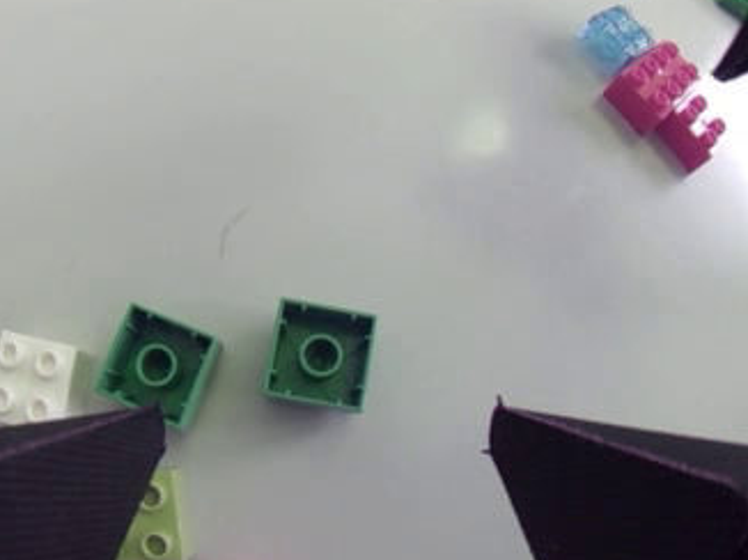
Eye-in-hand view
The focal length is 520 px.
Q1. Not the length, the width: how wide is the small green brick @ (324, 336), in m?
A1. 0.032 m

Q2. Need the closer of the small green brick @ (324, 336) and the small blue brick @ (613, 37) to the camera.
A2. the small green brick

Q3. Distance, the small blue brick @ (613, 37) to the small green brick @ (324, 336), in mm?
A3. 221 mm

